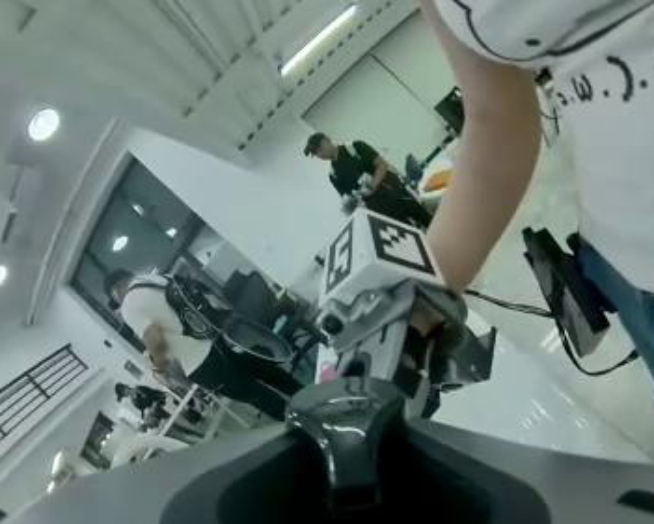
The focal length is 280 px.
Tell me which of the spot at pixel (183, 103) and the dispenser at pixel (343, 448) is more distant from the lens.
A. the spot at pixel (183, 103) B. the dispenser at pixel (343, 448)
A
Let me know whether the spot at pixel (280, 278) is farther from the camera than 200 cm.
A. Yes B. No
A
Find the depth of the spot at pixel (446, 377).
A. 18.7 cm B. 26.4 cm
A
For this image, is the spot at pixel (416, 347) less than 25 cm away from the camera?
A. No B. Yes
B
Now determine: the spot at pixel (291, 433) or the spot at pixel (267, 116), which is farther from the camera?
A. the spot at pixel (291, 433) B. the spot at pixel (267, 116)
B
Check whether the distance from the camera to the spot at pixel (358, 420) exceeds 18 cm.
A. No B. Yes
A
